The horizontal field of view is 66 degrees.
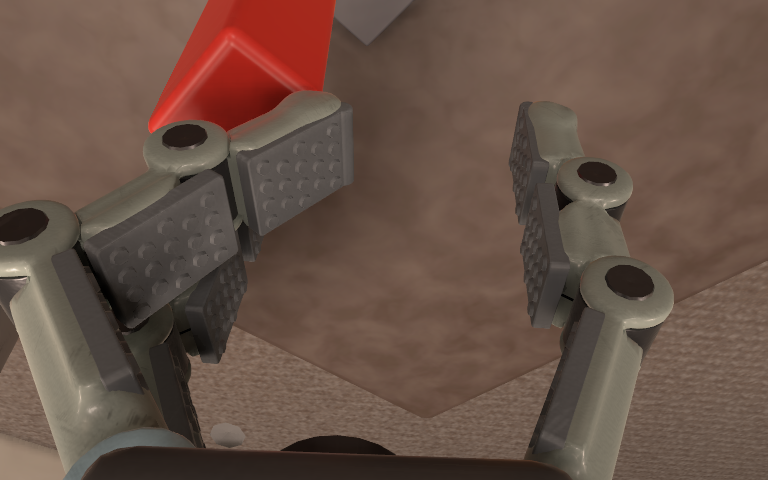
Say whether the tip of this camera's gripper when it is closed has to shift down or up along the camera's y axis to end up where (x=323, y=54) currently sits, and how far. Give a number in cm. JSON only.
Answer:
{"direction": "up", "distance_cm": 1.8}

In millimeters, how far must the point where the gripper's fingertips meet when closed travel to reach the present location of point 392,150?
299

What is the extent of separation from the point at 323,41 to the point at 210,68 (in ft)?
0.099

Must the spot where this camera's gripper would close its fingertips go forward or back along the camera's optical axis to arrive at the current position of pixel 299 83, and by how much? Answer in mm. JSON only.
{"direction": "back", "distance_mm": 25}

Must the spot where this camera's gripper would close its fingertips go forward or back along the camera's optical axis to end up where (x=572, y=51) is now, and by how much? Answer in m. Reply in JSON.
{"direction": "forward", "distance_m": 0.238}

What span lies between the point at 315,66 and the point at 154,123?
36 mm

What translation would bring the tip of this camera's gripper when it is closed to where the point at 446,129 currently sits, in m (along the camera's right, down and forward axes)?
(0.046, -0.056, 0.282)

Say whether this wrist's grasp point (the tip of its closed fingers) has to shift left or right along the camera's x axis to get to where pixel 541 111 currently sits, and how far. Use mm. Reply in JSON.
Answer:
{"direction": "right", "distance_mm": 37}

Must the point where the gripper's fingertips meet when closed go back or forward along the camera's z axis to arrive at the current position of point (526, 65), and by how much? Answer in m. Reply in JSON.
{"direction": "forward", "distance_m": 0.245}

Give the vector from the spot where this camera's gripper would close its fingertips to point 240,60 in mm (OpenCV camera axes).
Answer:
(-27, -12, -30)

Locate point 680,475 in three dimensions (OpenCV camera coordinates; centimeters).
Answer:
(132.0, 104.9, 263.0)

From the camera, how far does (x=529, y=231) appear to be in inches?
4.83

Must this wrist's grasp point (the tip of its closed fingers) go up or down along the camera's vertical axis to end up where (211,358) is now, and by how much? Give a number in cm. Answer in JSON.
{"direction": "down", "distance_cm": 4.7}

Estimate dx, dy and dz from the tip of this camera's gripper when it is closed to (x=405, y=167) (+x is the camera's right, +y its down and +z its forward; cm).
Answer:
(1.7, -3.2, 30.7)

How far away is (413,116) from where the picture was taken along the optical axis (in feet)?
1.372

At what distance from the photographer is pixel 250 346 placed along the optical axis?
1930 millimetres

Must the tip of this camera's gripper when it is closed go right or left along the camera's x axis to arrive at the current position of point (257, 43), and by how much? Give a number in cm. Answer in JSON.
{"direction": "left", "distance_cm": 2.4}

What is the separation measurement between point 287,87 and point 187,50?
38mm

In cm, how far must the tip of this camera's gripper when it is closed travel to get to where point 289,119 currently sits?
3.9

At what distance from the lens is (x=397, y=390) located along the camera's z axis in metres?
0.688
